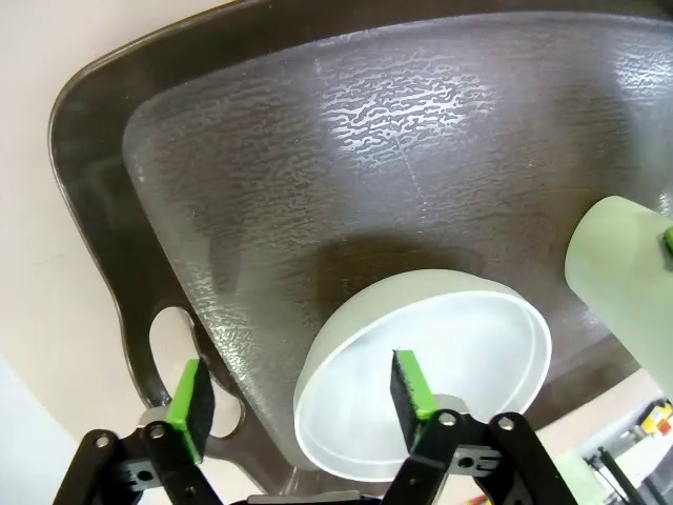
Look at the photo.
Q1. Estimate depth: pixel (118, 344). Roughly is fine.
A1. Roughly 7 inches.

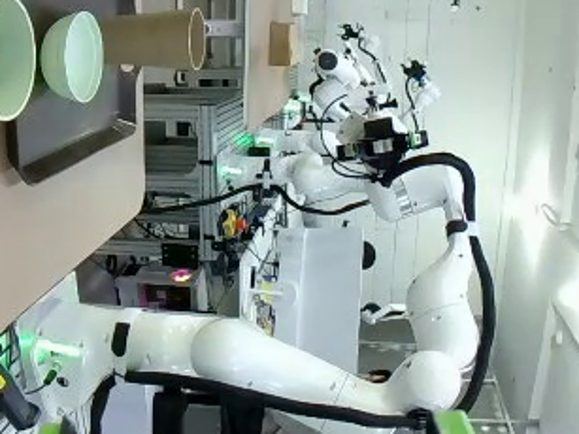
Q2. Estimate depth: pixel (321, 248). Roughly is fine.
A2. Roughly 113 inches.

